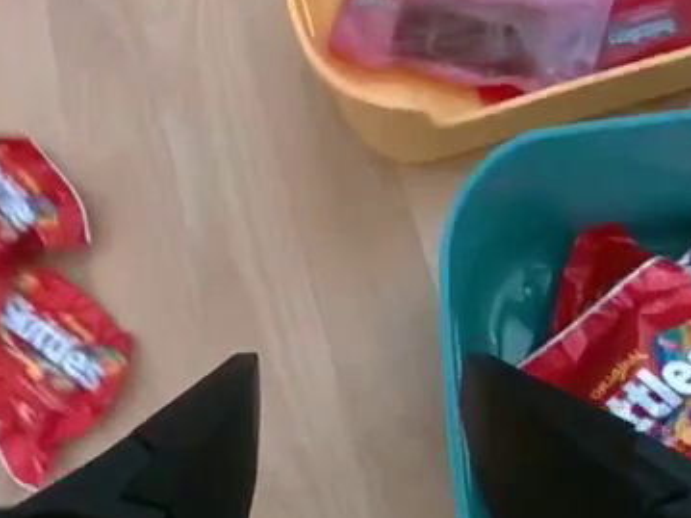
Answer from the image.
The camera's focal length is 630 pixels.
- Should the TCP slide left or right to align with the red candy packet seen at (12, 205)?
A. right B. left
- B
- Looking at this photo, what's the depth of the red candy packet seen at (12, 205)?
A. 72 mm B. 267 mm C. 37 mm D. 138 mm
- B
